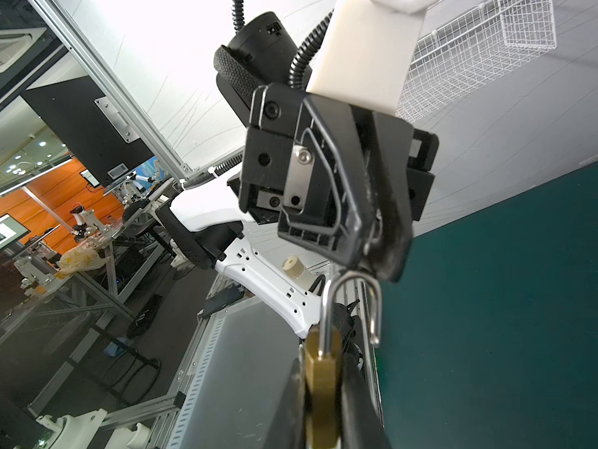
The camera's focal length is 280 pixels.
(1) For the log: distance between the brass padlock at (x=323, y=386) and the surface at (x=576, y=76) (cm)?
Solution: 79.6
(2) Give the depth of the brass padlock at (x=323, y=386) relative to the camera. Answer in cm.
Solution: 7.9
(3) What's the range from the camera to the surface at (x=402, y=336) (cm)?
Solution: 53.8
